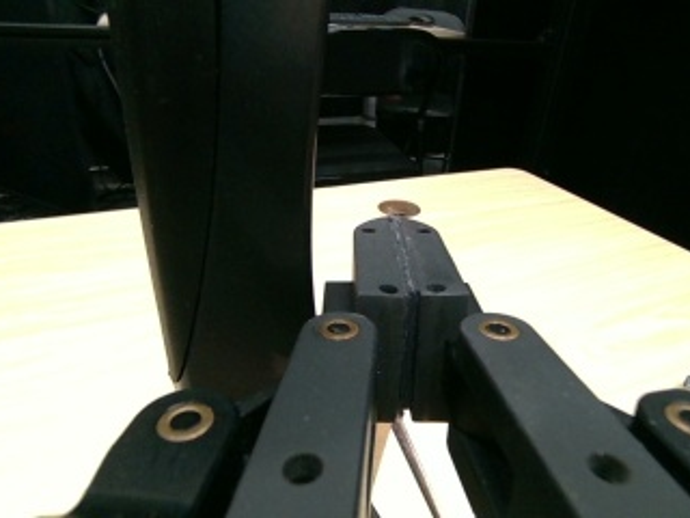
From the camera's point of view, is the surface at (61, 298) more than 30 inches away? no
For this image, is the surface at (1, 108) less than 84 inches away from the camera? yes
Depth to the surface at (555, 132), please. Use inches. Measured from the camera, the surface at (555, 132) is 58.0 inches away.
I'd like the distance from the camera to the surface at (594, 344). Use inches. From where the picture was taken, the surface at (594, 344) is about 13.6 inches away.
